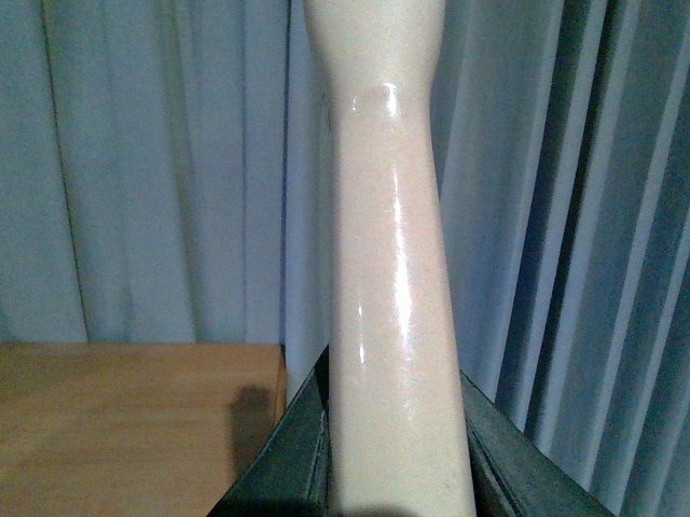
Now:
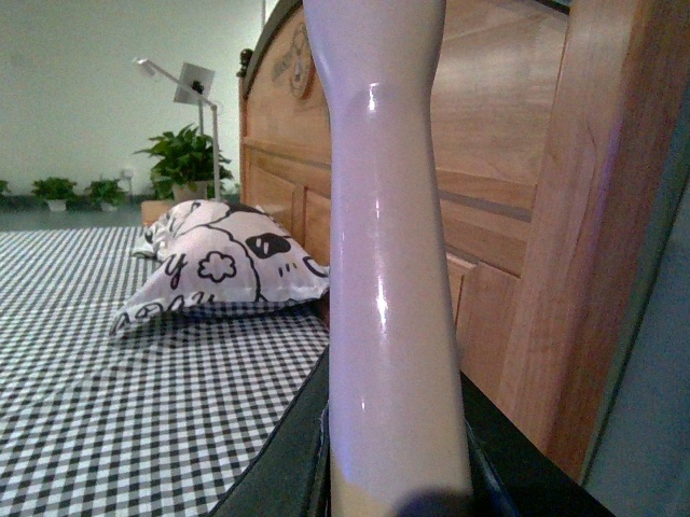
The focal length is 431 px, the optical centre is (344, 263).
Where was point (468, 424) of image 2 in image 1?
on the gripper
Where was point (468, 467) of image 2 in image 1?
on the gripper
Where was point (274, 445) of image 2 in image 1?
on the gripper
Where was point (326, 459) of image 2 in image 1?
on the gripper
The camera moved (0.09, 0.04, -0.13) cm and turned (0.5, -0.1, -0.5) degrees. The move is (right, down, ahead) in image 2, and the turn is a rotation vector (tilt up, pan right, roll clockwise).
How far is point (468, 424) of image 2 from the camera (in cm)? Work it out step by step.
Match in image 1: it moves with the camera, so can't triangulate
Depth ≈ 7.2 cm
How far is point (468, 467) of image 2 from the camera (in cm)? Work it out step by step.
Match in image 1: it moves with the camera, so can't triangulate
Depth ≈ 7.0 cm
